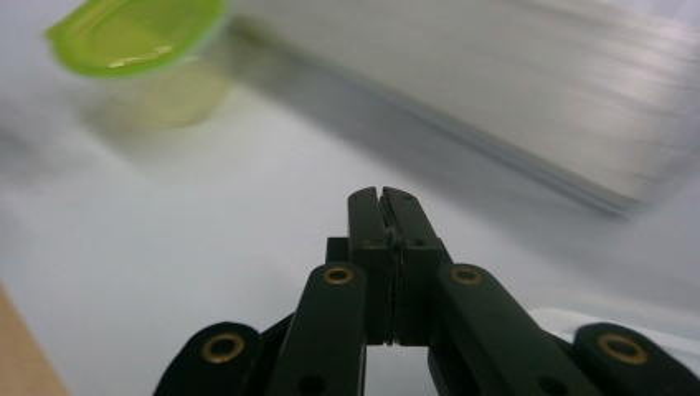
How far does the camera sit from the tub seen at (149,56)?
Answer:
Depth: 26.0 centimeters.
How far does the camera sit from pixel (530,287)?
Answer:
Depth: 17.6 centimeters.
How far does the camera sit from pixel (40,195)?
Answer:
Depth: 23.9 centimeters.
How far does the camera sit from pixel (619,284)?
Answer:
Depth: 17.2 centimeters.
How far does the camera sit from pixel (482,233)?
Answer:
Depth: 19.3 centimeters.
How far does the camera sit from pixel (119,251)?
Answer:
Depth: 21.2 centimeters.
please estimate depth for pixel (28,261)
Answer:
That's 21.5 centimeters.
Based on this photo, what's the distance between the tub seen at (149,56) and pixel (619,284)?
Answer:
About 32.5 centimeters, straight-line.
